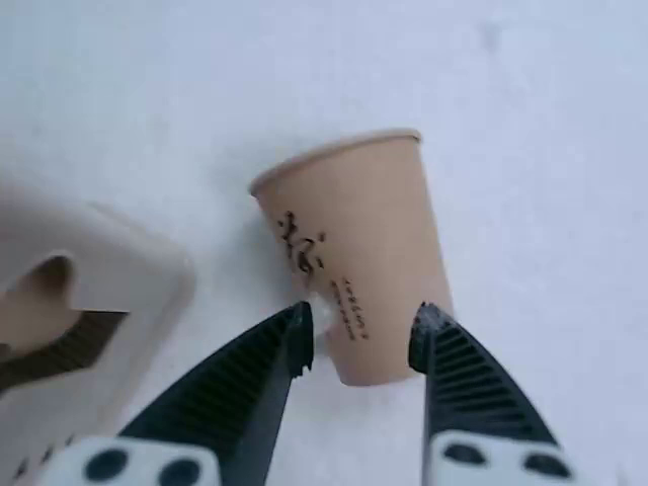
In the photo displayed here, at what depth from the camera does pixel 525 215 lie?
9.14 inches

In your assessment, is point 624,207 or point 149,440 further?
point 624,207

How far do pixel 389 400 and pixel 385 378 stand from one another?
55mm

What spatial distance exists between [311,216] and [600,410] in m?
0.177

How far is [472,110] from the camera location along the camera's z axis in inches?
9.28

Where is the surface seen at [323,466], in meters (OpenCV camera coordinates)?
(-0.004, 0.103, 0.213)

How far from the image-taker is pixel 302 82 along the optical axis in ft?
0.762

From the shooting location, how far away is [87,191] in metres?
0.219

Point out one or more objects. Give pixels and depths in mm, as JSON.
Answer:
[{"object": "paper cup", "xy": [344, 224], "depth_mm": 158}]

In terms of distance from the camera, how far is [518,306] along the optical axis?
0.227 meters

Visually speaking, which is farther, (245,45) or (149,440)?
(245,45)

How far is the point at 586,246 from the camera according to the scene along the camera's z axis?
0.761ft

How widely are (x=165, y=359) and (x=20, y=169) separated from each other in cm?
11.4

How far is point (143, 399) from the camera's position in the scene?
21.3cm

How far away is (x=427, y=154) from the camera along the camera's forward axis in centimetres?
23.2

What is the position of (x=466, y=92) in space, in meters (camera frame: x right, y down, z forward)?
(0.069, -0.078, 0.236)

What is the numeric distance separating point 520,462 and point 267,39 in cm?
22.0
